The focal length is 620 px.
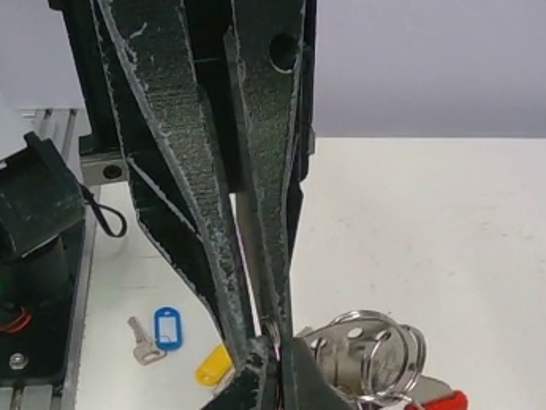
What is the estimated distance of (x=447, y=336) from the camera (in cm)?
54.2

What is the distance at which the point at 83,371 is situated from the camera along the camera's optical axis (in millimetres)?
486

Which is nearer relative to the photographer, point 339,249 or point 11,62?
point 339,249

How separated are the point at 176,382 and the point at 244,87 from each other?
1.238 feet

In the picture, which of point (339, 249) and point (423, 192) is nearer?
point (339, 249)

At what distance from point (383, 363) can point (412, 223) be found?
526 millimetres

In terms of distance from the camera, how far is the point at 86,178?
0.684 ft

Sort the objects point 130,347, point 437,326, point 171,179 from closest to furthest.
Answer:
point 171,179 → point 130,347 → point 437,326

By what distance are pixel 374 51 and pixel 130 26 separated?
2.191 ft

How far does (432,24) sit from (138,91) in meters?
0.681

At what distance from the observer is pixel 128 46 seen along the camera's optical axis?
14.9 cm

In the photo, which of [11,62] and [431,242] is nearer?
[431,242]

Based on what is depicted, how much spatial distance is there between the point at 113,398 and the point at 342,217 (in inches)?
12.19

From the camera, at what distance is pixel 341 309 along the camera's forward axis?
0.560m

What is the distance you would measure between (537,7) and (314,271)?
44.7 cm

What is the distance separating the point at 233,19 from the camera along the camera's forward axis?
0.154 m

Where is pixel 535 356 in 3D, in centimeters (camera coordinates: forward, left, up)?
(53.0, -23.4, -13.5)

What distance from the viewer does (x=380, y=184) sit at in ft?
2.349

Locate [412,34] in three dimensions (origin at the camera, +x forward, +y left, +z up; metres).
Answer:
(0.772, -0.170, 0.206)

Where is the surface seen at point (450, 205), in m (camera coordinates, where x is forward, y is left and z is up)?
(0.693, -0.200, -0.001)

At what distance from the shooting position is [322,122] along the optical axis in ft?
2.740

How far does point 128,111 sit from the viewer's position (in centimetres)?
17.4

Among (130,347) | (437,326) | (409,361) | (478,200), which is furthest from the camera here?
(478,200)
